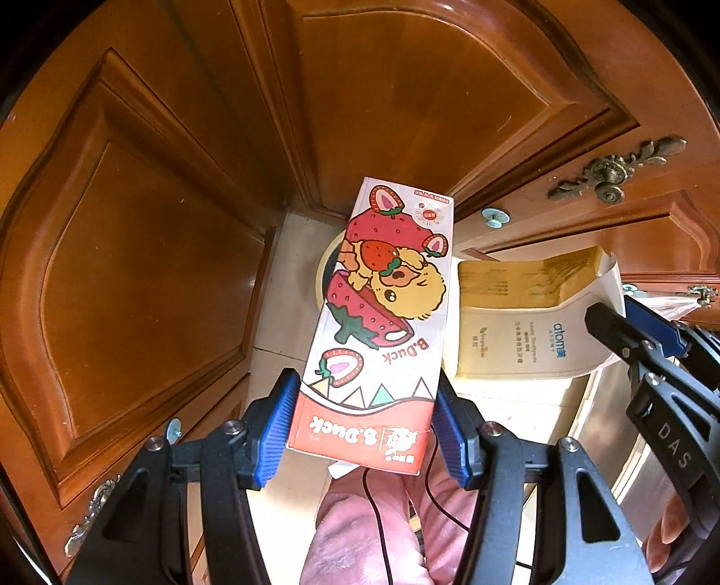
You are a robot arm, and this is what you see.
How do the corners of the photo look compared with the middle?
Darker, with black edges
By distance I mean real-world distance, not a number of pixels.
How distant is the point at [418, 75] from the point at [134, 285]?
They're about 0.266 meters apart.
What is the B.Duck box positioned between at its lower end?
It is between the blue-padded jaws of a black gripper.
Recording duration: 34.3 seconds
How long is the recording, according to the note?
34.3 seconds
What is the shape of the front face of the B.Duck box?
Rectangular
Distance of the round cream-rimmed bin located at [323, 267] relative to the Atomy box located at [527, 315]?
About 0.364 meters, straight-line.
